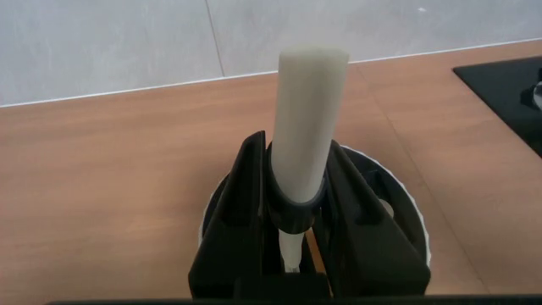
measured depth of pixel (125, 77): 0.639 m
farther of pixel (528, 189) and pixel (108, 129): Pixel (108, 129)
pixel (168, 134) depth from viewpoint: 0.525 m
